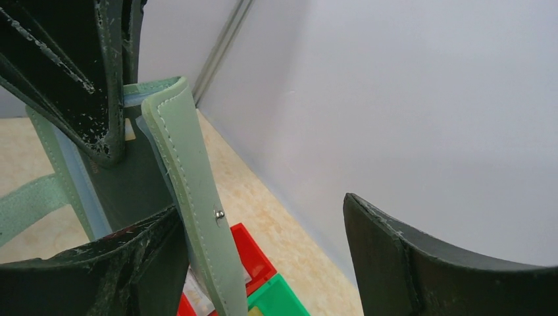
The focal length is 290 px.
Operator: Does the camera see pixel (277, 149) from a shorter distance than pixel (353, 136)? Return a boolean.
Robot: false
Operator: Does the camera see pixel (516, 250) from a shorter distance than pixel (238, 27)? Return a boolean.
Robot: true
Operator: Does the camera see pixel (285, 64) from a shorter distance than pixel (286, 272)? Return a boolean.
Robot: false
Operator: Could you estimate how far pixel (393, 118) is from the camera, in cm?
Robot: approximately 65.2 centimetres
